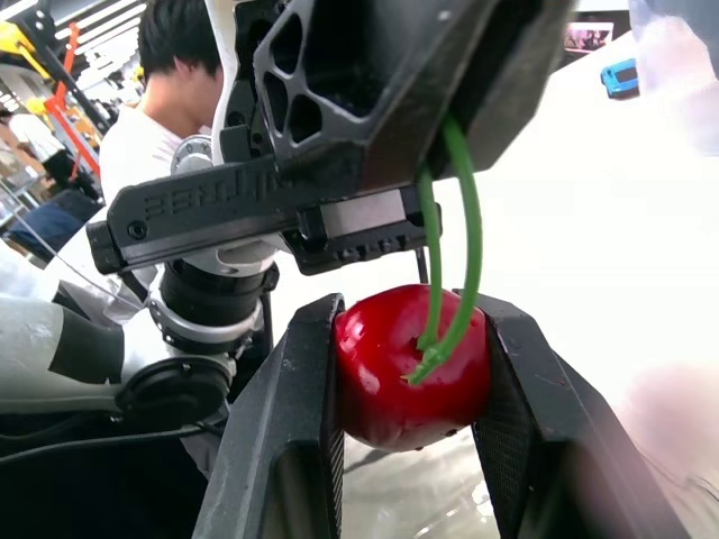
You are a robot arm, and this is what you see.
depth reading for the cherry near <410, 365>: 70 millimetres
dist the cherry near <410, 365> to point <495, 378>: 14 millimetres
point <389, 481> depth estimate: 295 millimetres
